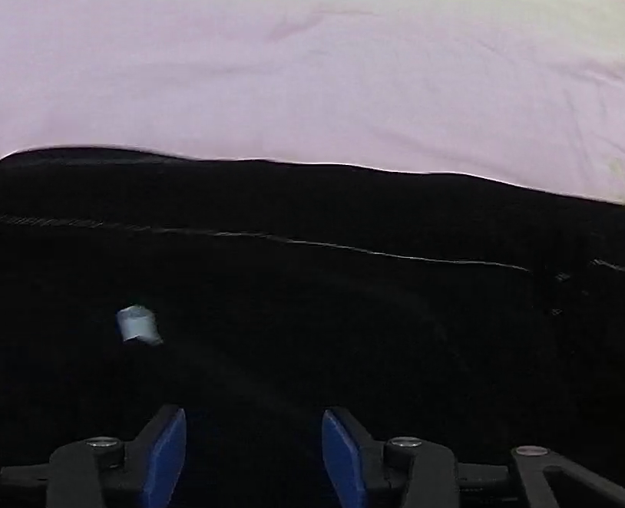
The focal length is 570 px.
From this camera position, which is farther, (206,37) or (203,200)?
(206,37)

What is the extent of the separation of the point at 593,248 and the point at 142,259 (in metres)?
0.305

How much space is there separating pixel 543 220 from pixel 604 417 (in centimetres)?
14.1

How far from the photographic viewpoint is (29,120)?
34.0 centimetres

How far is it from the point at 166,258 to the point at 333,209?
101mm

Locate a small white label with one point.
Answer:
[137,322]

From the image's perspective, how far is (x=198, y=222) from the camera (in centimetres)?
29.4

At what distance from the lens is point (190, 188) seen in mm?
304

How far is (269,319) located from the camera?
0.910 feet

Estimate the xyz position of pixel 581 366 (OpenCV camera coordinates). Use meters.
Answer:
(0.170, 0.068, 0.322)

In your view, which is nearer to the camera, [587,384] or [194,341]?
[194,341]

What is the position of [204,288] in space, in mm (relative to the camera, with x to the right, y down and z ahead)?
(-53, 17, 277)

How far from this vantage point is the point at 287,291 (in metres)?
0.288

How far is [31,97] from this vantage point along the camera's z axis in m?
0.352

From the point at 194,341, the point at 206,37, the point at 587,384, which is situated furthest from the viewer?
the point at 206,37

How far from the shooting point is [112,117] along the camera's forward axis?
1.171 feet

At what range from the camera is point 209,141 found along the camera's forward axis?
36.3 cm

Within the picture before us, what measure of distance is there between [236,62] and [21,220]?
21.3 cm
